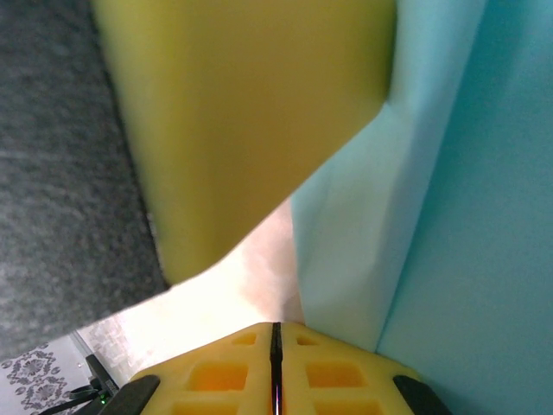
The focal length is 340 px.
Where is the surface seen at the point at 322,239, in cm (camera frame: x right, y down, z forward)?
(1.0, 0.6, 7.2)

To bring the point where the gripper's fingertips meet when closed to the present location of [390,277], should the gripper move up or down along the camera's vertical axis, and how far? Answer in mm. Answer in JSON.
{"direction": "up", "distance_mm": 23}

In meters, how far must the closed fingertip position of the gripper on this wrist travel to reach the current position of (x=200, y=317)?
0.053

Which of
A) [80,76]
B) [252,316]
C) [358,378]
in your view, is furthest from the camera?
[252,316]

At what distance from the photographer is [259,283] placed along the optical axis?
9.6 centimetres

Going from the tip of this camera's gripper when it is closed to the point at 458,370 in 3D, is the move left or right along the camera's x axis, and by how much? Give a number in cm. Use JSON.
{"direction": "right", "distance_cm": 3.1}

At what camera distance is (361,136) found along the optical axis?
5.7 cm

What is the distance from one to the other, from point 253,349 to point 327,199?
0.120ft

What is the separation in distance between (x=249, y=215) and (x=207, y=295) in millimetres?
98

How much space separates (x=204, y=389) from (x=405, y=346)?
42 mm

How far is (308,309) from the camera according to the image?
0.274 ft

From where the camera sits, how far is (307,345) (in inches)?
3.00

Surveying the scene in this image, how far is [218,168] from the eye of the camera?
2.9 centimetres

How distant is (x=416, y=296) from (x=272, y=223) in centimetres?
3.6

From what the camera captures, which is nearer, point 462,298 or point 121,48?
point 121,48

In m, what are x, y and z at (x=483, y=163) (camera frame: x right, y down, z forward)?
(0.028, -0.006, 0.046)

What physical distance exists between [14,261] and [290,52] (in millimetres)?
30

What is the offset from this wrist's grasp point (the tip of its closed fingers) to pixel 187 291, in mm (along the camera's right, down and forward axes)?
(-36, -3, 44)

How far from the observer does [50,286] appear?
0.030m

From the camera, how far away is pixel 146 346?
223mm

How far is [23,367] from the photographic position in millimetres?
599

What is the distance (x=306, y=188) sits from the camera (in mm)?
71

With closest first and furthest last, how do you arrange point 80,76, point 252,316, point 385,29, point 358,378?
point 80,76
point 385,29
point 358,378
point 252,316

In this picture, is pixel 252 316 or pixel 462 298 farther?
pixel 252 316

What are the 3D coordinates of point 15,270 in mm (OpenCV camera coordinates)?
(-22, 5, 29)

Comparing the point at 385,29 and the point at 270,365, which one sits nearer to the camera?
the point at 385,29
